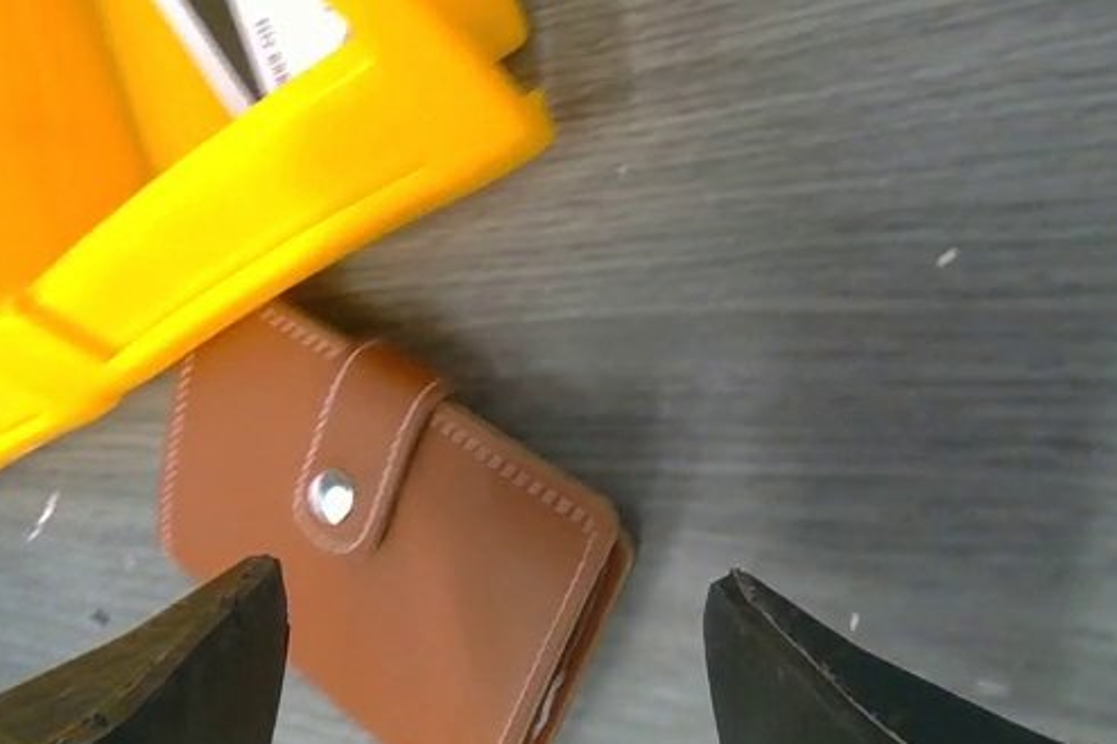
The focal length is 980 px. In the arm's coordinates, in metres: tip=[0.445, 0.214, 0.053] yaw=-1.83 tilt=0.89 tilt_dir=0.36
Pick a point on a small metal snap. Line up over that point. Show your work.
Small metal snap: at (331, 489)
Going straight down, the gripper lands at: (562, 553)
Gap right in the picture ~ -0.048 m
Gap up in the picture ~ 0.006 m
Picture right, in the arm's axes = (cos(yaw), sin(yaw)) = (cos(-1.83), sin(-1.83)) = (-0.256, -0.967)
Picture up, in the arm's axes = (-sin(yaw), cos(yaw)) = (0.967, -0.256)
Move = gap right * picture right + gap up * picture up = -0.048 * (-0.256, -0.967) + 0.006 * (0.967, -0.256) = (0.018, 0.045) m
Goal = tip + move = (0.445, 0.214) + (0.018, 0.045) = (0.463, 0.259) m
Distance to move = sqrt(0.018**2 + 0.045**2) = 0.048 m
Already lined up (within 0.02 m)? 0.048 >= 0.02, so no
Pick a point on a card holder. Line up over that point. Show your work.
Card holder: at (457, 557)
Going straight down, the gripper lands at: (562, 553)
Gap right in the picture ~ -0.023 m
Gap up in the picture ~ -0.004 m
Picture right, in the arm's axes = (cos(yaw), sin(yaw)) = (cos(-1.83), sin(-1.83)) = (-0.256, -0.967)
Picture up, in the arm's axes = (-sin(yaw), cos(yaw)) = (0.967, -0.256)
Move = gap right * picture right + gap up * picture up = -0.023 * (-0.256, -0.967) + (-0.004) * (0.967, -0.256) = (0.002, 0.023) m
Goal = tip + move = (0.445, 0.214) + (0.002, 0.023) = (0.447, 0.237) m
Distance to move = sqrt(0.002**2 + 0.023**2) = 0.023 m
Already lined up (within 0.02 m)? 0.023 >= 0.02, so no
